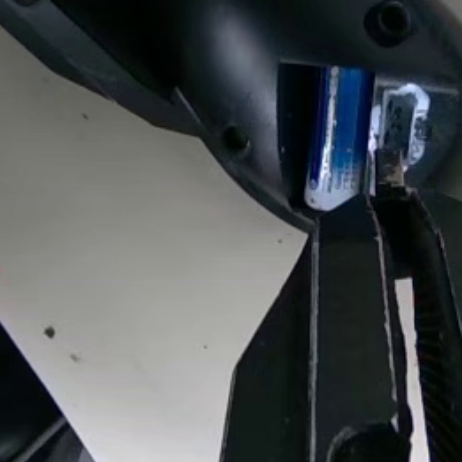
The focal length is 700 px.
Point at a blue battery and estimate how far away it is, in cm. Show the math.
Position in the image: (340, 142)
Edge pixels: (311, 136), (368, 143)
Apparent size = sqrt((368 - 311)^2 + (143 - 136)^2) = 57 px
Physical size ≈ 1.2 cm
Depth = focal length * physical size / apparent size = 700 * 1.2 / 57 = 14.7 cm
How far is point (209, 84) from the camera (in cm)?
14.6
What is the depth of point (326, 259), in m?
0.075
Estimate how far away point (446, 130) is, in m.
0.144
